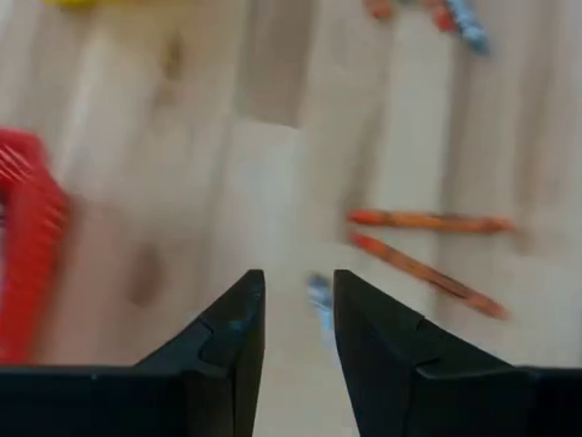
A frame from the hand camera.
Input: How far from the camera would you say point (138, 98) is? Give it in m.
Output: 0.225 m
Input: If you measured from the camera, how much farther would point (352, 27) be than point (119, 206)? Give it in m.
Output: 0.037 m
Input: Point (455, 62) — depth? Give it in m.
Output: 0.253 m
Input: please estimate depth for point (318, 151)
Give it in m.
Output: 0.232 m
